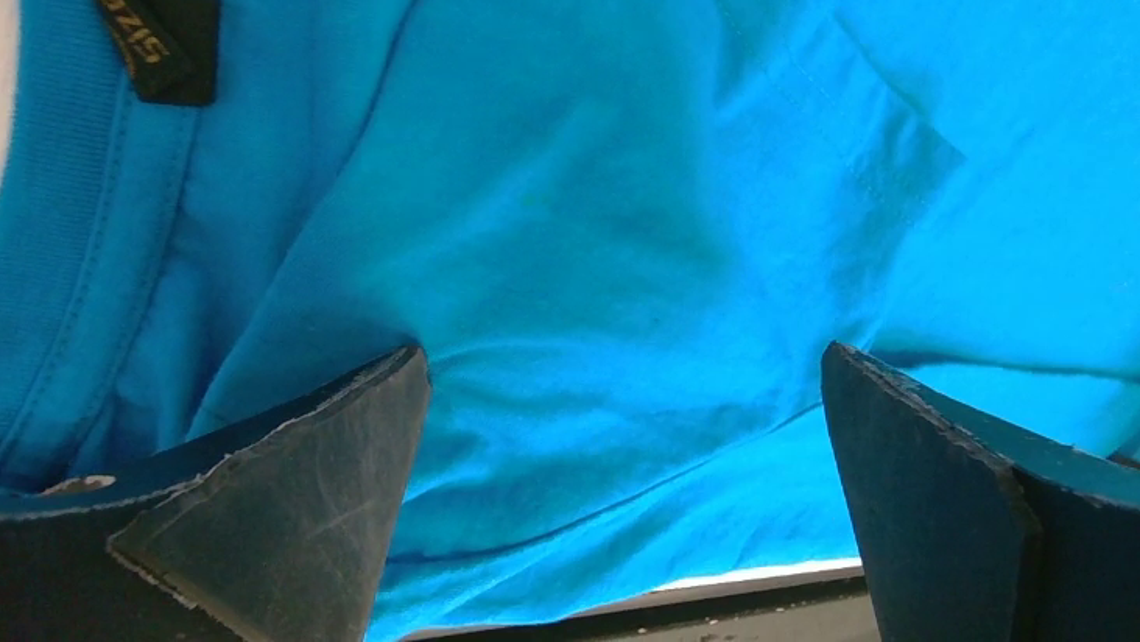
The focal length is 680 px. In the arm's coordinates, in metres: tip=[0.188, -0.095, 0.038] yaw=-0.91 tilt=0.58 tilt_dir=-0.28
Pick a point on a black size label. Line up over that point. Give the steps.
Black size label: pixel (154, 35)
Going straight down, the gripper lands at: (591, 319)
Offset right in the picture ≈ -0.068 m
Offset up in the picture ≈ 0.073 m
Picture right, in the arm's axes = (cos(yaw), sin(yaw)) = (cos(-0.91), sin(-0.91)) = (0.614, -0.790)
Picture up, in the arm's axes = (-sin(yaw), cos(yaw)) = (0.790, 0.614)
Move = offset right * picture right + offset up * picture up = -0.068 * (0.614, -0.790) + 0.073 * (0.790, 0.614) = (0.016, 0.099) m
New position = tip + move = (0.188, -0.095) + (0.016, 0.099) = (0.204, 0.004) m
Length of the move = sqrt(0.016^2 + 0.099^2) = 0.100 m
Lined up before the move (within 0.02 m)? 0.100 >= 0.02, so no
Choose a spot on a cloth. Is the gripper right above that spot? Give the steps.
Cloth: pixel (586, 175)
Going straight down, the gripper lands at: (591, 319)
Offset right in the picture ≈ 0.002 m
Offset up in the picture ≈ 0.035 m
Picture right, in the arm's axes = (cos(yaw), sin(yaw)) = (cos(-0.91), sin(-0.91)) = (0.614, -0.790)
Picture up, in the arm's axes = (-sin(yaw), cos(yaw)) = (0.790, 0.614)
Move = offset right * picture right + offset up * picture up = 0.002 * (0.614, -0.790) + 0.035 * (0.790, 0.614) = (0.029, 0.020) m
New position = tip + move = (0.188, -0.095) + (0.029, 0.020) = (0.217, -0.075) m
Length of the move = sqrt(0.029^2 + 0.020^2) = 0.035 m
Lined up (within 0.02 m)? 0.035 >= 0.02, so no
